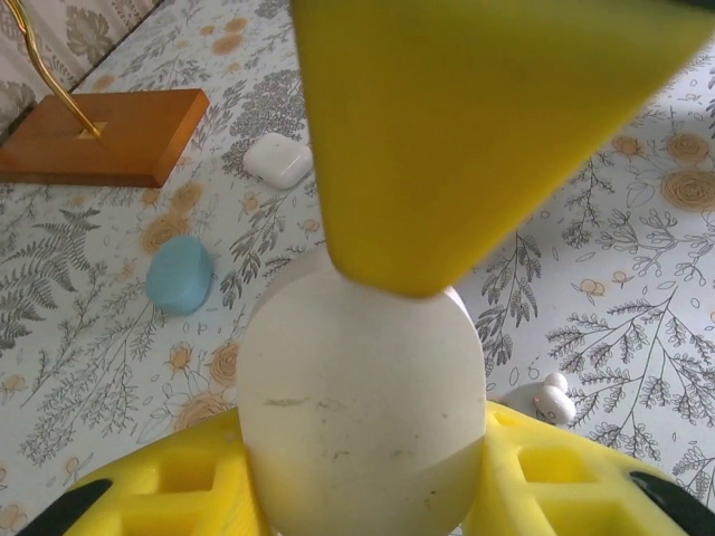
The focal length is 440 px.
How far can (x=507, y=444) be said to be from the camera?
0.216 ft

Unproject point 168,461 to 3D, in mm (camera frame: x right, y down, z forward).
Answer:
(-30, 30, 68)

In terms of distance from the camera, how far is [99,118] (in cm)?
45.3

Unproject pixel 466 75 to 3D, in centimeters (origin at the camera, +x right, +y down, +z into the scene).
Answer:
(0.9, -1.6, 3.5)

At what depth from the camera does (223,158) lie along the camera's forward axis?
1.335 ft

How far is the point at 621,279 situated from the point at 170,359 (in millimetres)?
303

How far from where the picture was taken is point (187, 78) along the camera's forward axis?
0.50 metres

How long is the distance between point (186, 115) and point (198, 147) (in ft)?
0.12

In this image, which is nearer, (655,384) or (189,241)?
(655,384)

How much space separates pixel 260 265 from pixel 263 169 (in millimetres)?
87

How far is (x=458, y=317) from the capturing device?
0.203ft

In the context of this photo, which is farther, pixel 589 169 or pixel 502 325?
pixel 589 169

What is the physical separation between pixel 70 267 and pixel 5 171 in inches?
6.54

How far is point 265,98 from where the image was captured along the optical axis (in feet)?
1.46

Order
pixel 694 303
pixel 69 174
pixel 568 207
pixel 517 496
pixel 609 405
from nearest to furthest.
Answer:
pixel 517 496
pixel 609 405
pixel 694 303
pixel 568 207
pixel 69 174

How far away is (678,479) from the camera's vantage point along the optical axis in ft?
0.69

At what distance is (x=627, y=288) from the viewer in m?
0.27
